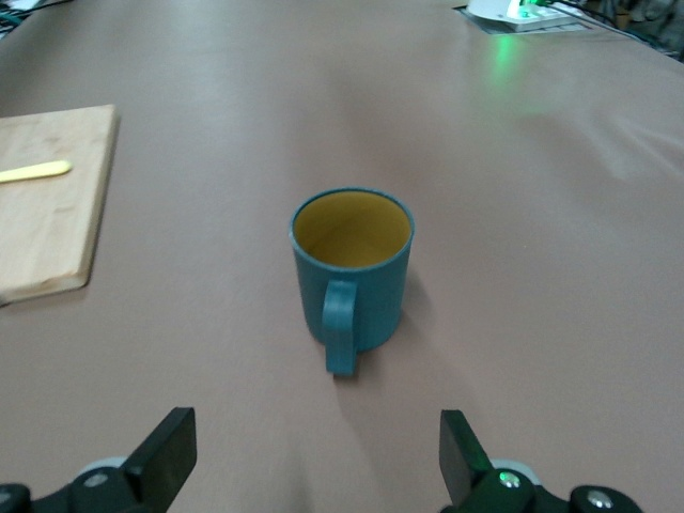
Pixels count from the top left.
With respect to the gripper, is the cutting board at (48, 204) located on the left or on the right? Looks like left.
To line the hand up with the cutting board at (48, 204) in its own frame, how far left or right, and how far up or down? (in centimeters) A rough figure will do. It's 29 centimeters to the left and 10 centimeters up.
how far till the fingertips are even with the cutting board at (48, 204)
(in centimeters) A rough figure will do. The cutting board at (48, 204): 25 centimeters.
